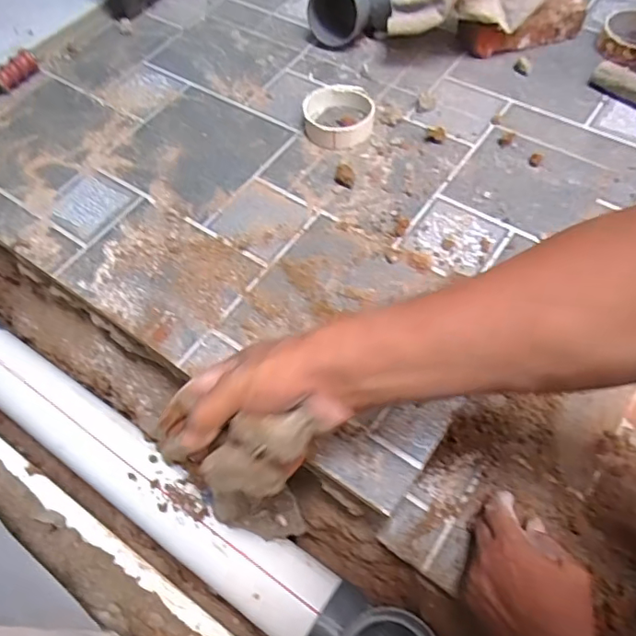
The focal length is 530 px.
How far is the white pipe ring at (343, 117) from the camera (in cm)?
68.8
